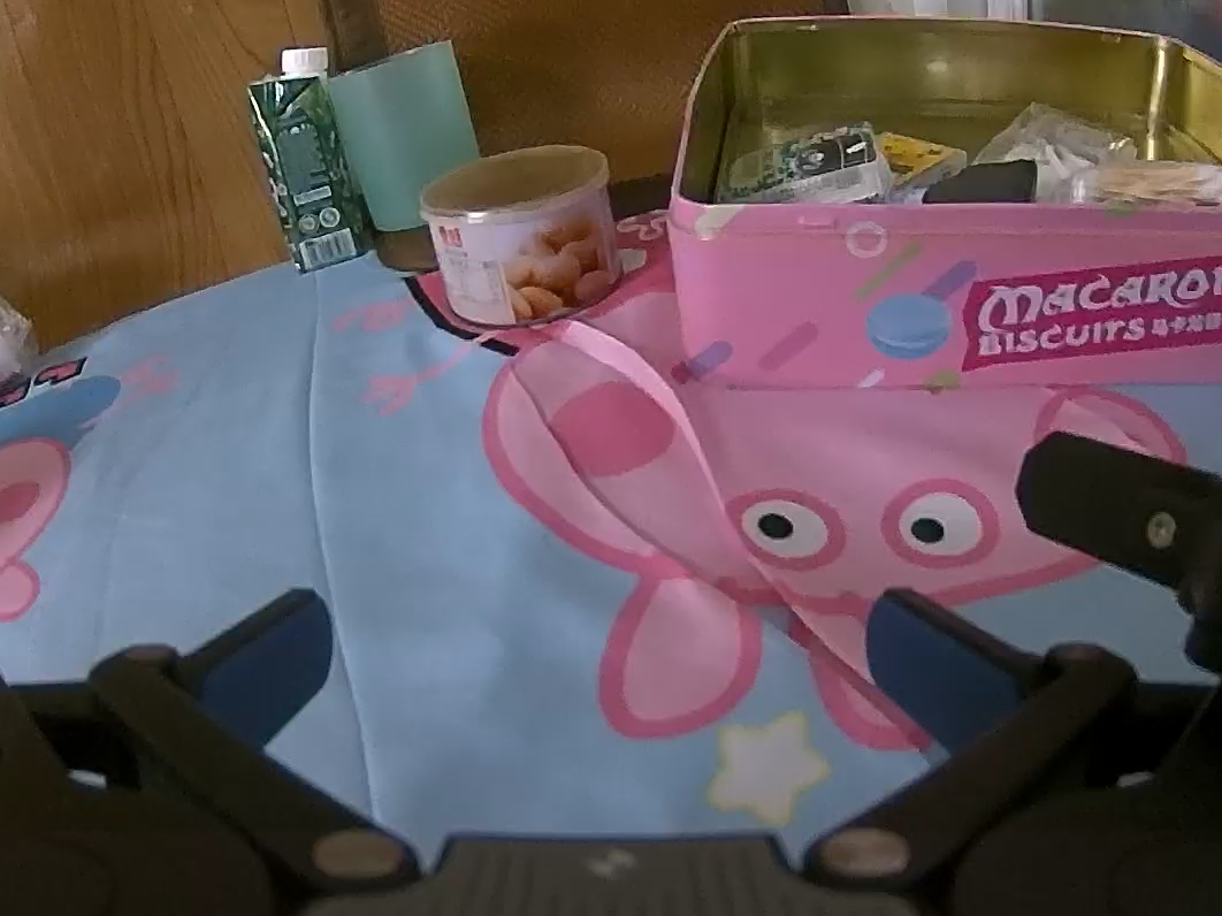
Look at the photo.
> The round snack tub located at column 521, row 227: how wide (inches)? Return JSON.
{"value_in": 3.1}
> depth from camera for the round snack tub located at column 521, row 227
(in inches) Return JSON.
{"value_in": 13.7}
> depth from camera for the pink box
(in inches) Return JSON.
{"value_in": 10.9}
